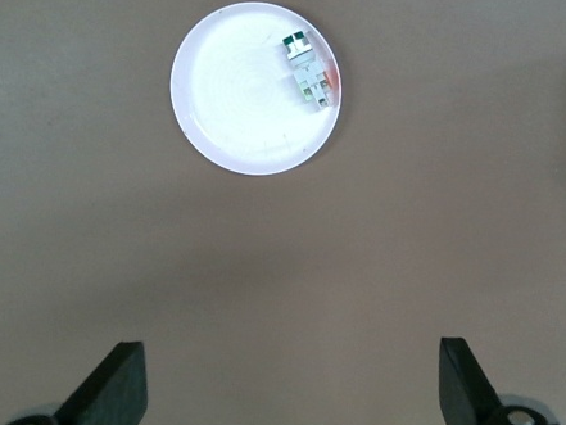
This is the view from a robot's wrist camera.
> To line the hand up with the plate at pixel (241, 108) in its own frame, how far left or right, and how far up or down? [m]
The alignment correction needed for the plate at pixel (241, 108) in the tool frame is 0.086 meters to the left and 0.087 meters up.
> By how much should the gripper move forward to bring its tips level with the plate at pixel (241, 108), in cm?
Still 40.1 centimeters.
